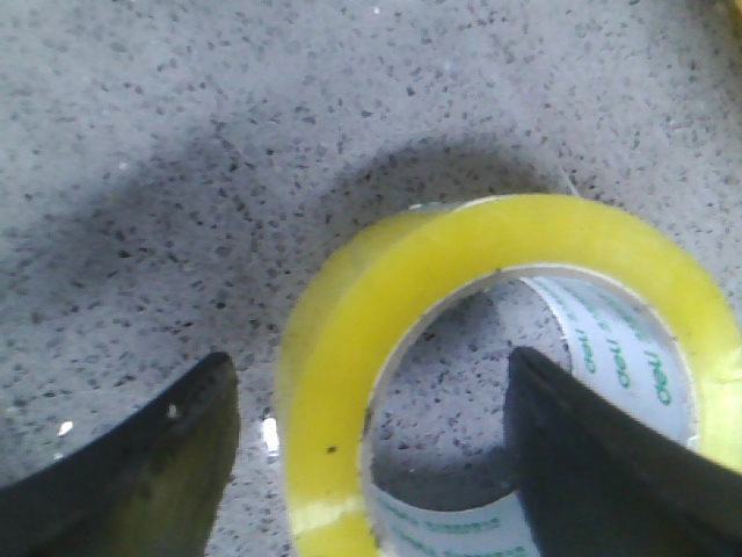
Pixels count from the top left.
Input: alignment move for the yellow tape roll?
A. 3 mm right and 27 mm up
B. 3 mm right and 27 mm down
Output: A
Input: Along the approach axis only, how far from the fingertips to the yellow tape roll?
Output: 5 mm.
